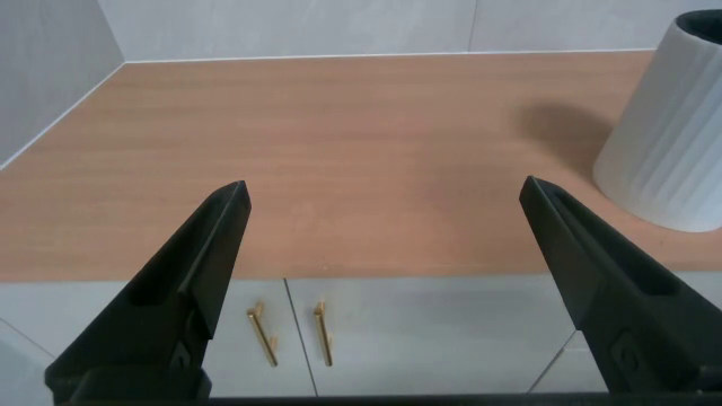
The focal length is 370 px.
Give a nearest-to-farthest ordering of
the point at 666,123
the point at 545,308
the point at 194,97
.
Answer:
the point at 666,123 < the point at 545,308 < the point at 194,97

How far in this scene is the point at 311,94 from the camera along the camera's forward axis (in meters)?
0.676

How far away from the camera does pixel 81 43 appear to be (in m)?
0.674

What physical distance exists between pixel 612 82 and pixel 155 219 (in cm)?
84.3

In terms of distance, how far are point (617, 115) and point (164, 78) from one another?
857 millimetres

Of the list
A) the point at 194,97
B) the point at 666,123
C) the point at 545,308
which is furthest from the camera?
the point at 194,97

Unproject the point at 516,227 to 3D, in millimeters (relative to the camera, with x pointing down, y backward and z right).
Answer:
(26, -422, 181)

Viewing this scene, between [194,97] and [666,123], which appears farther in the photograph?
[194,97]

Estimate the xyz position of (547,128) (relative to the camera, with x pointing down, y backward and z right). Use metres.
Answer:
(-0.127, -0.592, 0.307)

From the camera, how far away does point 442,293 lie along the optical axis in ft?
1.416

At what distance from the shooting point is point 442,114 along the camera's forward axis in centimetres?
62.1

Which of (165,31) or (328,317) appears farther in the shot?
(165,31)

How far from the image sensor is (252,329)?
0.472 m

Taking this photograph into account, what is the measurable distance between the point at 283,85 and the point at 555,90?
0.525 meters

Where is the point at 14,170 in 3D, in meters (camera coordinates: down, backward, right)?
(-0.048, -0.506, -0.495)

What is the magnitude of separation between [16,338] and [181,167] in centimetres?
30.4

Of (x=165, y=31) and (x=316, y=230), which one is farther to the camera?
(x=165, y=31)

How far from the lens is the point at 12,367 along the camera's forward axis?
0.514m

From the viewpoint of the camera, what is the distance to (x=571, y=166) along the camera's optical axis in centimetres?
51.3

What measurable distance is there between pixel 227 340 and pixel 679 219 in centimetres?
58.4

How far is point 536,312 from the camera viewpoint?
0.484 m

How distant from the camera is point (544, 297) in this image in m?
0.451

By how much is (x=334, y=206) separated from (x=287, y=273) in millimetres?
109
